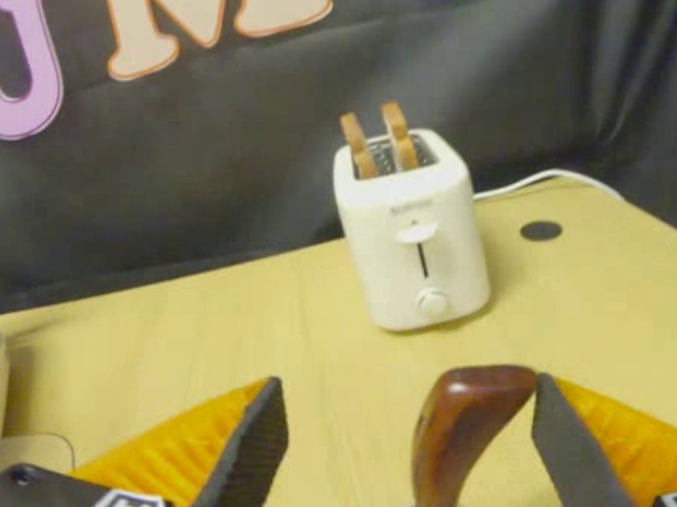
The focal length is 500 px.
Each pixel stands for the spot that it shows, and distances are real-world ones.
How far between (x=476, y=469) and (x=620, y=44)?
70.9 cm

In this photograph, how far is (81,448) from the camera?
414mm

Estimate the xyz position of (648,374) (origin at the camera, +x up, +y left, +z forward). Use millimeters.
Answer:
(-124, -248, 334)

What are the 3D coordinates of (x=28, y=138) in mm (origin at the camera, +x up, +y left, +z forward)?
(198, 549, 703)

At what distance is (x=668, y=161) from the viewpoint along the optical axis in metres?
0.684

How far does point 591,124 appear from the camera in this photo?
67.7 cm

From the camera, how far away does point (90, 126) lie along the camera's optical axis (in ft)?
2.320

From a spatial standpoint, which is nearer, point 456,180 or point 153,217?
point 456,180

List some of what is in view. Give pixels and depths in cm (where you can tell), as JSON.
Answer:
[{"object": "wooden spoon", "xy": [447, 485]}, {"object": "toaster", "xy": [411, 233], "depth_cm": 41.5}]

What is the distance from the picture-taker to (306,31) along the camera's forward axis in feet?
2.125

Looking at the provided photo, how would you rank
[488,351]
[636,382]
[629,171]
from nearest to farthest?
1. [636,382]
2. [488,351]
3. [629,171]

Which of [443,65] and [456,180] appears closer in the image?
[456,180]

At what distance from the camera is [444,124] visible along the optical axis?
2.254ft

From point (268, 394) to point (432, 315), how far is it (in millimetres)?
342

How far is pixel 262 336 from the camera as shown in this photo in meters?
0.541

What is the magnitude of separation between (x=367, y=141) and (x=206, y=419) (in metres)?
0.433

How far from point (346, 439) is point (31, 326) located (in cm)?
59.6

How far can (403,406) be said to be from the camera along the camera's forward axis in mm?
396
